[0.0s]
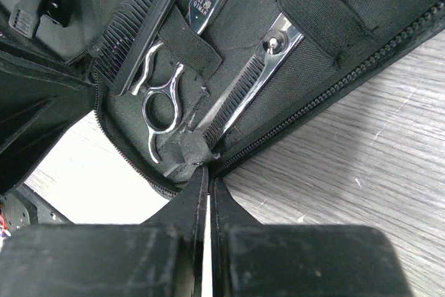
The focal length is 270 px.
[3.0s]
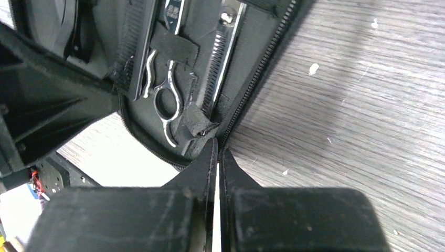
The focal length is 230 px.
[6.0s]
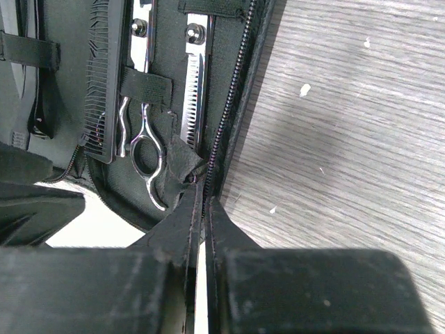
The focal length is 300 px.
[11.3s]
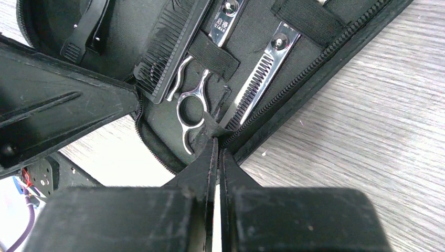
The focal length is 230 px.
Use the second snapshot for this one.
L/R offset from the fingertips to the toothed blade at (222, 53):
Right: 3 mm
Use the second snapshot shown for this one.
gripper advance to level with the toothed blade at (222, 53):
31 mm
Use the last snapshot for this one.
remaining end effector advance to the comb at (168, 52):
55 mm
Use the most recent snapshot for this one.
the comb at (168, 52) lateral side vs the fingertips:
Left
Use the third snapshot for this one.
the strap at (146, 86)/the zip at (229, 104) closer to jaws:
The zip
